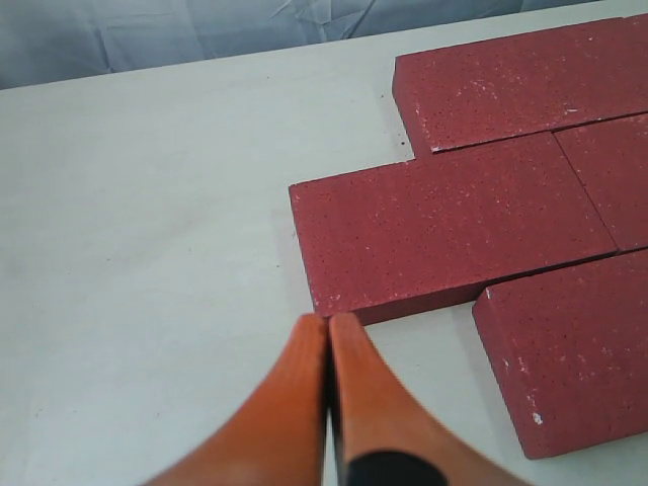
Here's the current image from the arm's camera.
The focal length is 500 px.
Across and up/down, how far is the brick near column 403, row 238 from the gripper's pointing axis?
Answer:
0.062 m to the right / 0.080 m down.
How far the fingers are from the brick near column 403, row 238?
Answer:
0.282 m.
